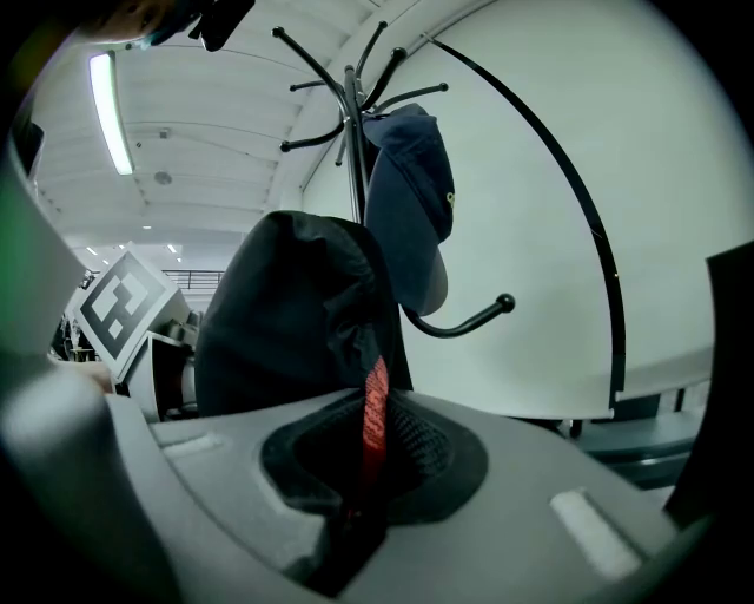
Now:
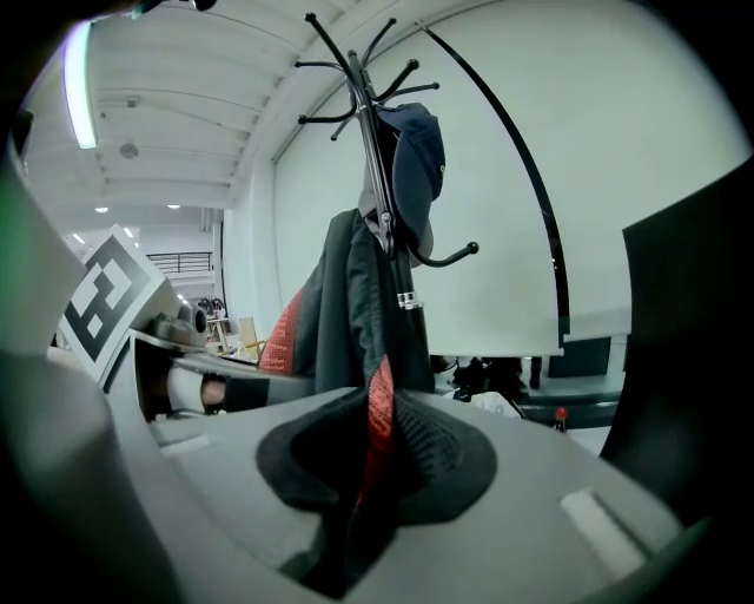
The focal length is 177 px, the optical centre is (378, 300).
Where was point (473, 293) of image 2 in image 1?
[507, 339]
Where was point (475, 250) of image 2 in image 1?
[509, 307]
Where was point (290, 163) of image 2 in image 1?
[315, 191]
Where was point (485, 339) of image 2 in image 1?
[520, 396]
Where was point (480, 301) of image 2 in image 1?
[516, 350]
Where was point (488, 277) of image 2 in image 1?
[527, 320]
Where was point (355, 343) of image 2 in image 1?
moved
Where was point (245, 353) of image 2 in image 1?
hidden
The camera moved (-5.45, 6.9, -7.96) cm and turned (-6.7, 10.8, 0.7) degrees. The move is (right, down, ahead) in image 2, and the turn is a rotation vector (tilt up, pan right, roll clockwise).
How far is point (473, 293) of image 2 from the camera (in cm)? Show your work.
Same point in image 1: (507, 339)
Lens distortion: too large to triangulate
Depth by eye ≈ 52.7 cm
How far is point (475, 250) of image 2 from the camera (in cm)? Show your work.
Same point in image 1: (509, 307)
Lens distortion: too large to triangulate
Depth by eye ≈ 26.4 cm
